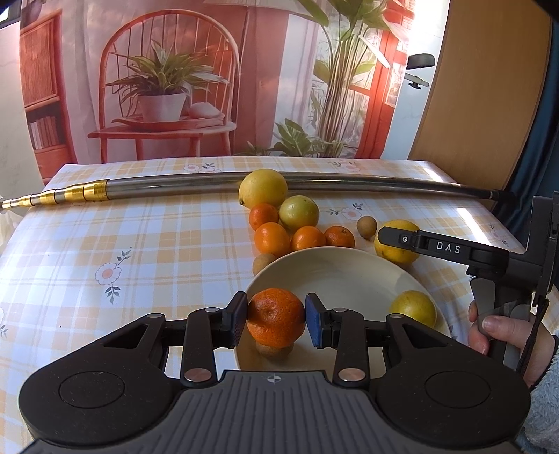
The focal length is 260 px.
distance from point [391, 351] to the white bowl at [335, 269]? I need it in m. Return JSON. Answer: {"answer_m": 0.185}
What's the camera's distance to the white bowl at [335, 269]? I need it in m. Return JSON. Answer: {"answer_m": 0.261}
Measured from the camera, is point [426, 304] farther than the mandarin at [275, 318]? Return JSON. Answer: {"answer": true}
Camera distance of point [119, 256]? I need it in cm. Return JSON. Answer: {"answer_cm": 25.2}
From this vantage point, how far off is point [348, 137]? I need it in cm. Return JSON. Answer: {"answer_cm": 76.3}
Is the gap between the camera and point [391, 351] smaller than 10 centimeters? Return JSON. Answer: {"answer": true}
